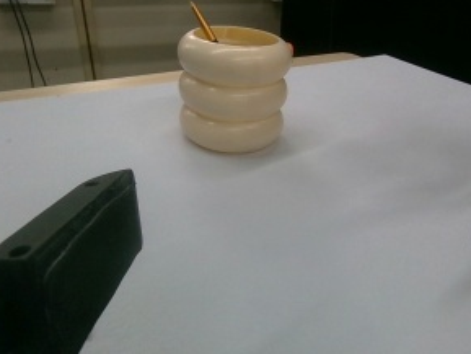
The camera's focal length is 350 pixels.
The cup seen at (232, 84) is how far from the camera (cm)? approx. 29.3 cm
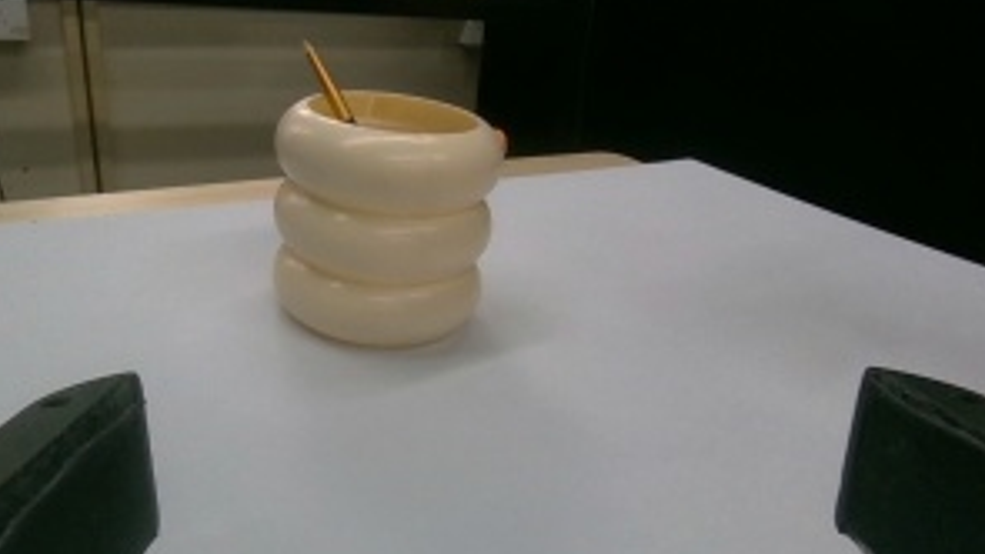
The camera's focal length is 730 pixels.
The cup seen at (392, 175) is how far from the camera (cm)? approx. 29.1 cm
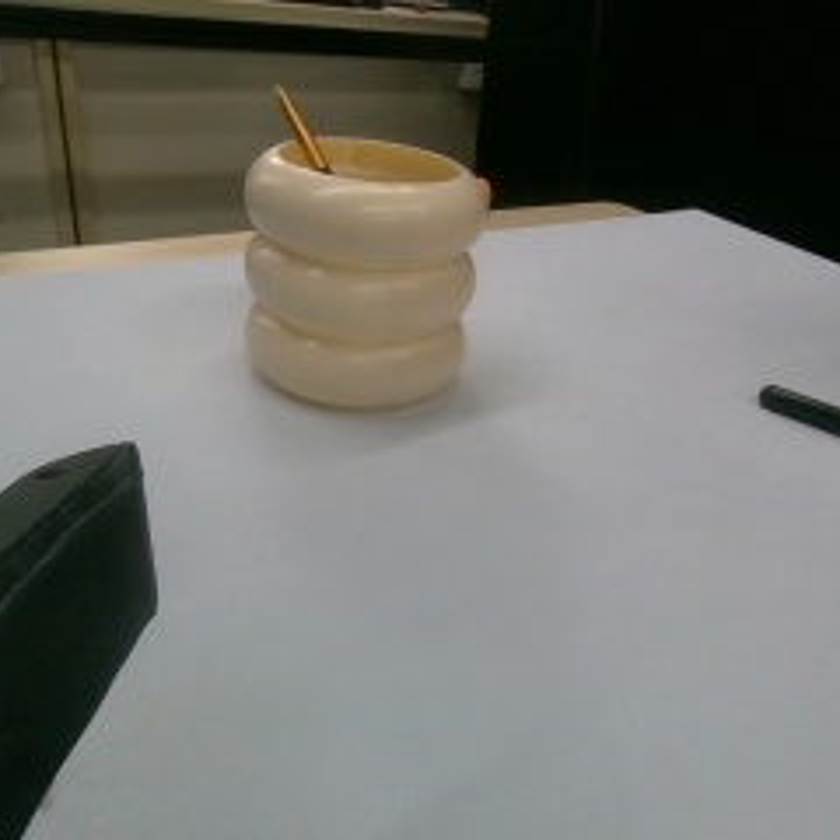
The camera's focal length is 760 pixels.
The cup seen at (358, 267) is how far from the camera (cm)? approx. 29.7 cm
